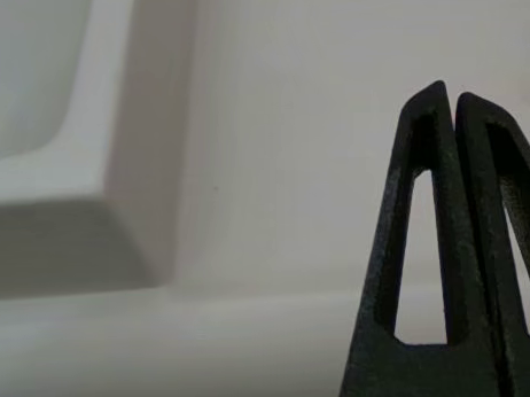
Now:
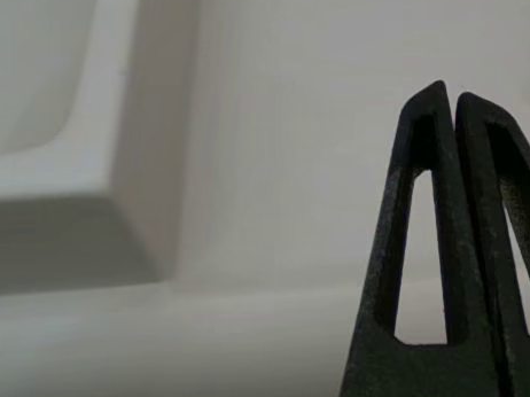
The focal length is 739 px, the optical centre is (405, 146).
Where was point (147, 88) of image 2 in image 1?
[143, 91]
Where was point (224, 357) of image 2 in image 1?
[221, 362]
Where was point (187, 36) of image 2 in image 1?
[184, 37]
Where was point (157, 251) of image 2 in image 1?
[153, 256]
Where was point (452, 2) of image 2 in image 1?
[452, 2]
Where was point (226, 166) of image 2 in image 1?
[223, 169]
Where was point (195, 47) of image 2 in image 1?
[192, 48]
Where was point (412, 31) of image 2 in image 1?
[411, 32]
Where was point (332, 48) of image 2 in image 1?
[330, 49]
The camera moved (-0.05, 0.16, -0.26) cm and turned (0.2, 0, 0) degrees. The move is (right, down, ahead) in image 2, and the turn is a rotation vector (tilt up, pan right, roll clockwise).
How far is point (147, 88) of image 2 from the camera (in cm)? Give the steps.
Match in image 1: (143, 91)
Lens distortion: small
Without the rotation = (143, 91) rotated by (-0.2, 0, 0) degrees = (143, 94)
Disparity in y = 94 - 88 = 6 px, too small to triangulate
Depth ~ 23.8 cm
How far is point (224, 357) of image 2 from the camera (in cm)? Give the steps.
Match in image 1: (221, 362)
Lens distortion: small
Without the rotation = (221, 362) rotated by (-0.2, 0, 0) degrees = (221, 365)
Disparity in y = 365 - 357 = 8 px, too small to triangulate
Depth ~ 23.3 cm
